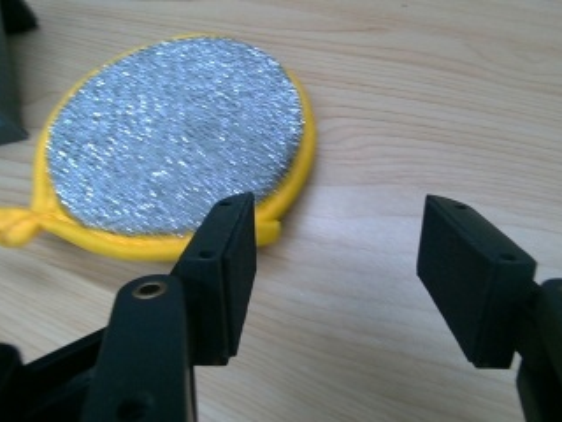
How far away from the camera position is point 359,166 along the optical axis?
0.174 metres

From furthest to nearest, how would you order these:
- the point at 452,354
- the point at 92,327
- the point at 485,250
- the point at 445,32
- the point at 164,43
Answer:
1. the point at 445,32
2. the point at 164,43
3. the point at 92,327
4. the point at 452,354
5. the point at 485,250

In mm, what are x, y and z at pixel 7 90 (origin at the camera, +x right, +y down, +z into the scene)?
(-140, -62, 204)

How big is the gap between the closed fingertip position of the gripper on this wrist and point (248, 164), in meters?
0.053

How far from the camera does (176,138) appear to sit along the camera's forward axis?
0.515ft

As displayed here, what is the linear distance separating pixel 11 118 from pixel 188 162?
0.112 metres

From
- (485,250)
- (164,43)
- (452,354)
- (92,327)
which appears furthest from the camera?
(164,43)

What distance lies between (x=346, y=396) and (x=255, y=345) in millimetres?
38

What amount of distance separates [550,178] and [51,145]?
0.213 metres

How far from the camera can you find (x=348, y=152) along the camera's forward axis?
17.8cm

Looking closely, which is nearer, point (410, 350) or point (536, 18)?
point (410, 350)

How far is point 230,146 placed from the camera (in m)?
0.153

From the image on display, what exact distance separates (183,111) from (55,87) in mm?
107

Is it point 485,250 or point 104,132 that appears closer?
point 485,250

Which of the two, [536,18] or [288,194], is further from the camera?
[536,18]

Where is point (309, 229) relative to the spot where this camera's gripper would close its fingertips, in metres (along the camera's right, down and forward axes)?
(-0.004, 0.001, 0.052)

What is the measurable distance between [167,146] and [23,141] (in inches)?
4.00

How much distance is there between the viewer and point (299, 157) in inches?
6.27

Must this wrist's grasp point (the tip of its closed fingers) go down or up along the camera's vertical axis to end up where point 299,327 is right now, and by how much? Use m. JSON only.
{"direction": "down", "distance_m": 0.039}

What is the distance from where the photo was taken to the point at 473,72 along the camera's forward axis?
0.621 feet

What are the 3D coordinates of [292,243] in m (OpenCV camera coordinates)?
(0.005, 0.014, 0.162)

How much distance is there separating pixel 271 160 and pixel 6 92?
0.495ft

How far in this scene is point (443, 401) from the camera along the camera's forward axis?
0.425ft

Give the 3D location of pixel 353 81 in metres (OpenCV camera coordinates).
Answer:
(0.038, -0.067, 0.196)

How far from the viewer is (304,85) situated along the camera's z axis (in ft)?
0.652

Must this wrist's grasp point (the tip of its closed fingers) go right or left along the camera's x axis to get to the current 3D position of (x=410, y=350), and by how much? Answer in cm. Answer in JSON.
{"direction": "right", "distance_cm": 3.1}

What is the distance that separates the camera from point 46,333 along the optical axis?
0.523ft
